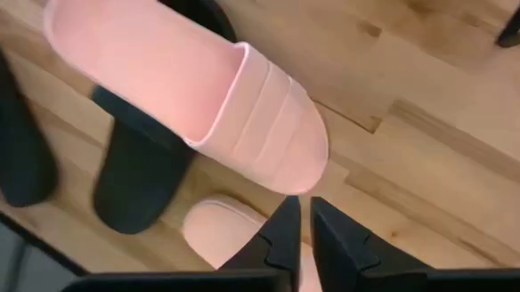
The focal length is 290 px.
fingers to the black open-toe slide sandal at pixel column 149, row 154 forward along the gripper's pointing direction (cm) = 21.5
the black open-toe slide sandal at pixel column 149, row 154 horizontal side vs hand = left
